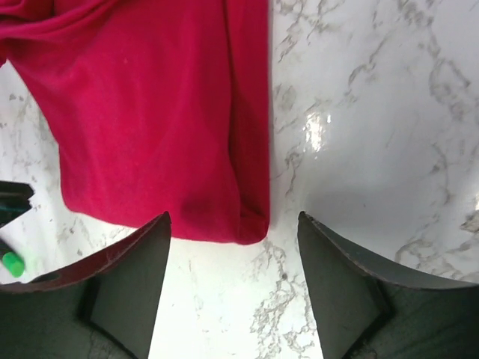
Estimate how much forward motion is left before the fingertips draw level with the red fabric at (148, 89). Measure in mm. Approximately 56 millimetres
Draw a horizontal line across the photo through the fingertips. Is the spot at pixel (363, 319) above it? No
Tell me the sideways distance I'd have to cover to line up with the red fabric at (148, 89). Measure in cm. 4.5 centimetres left
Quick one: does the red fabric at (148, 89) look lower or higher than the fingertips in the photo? Higher
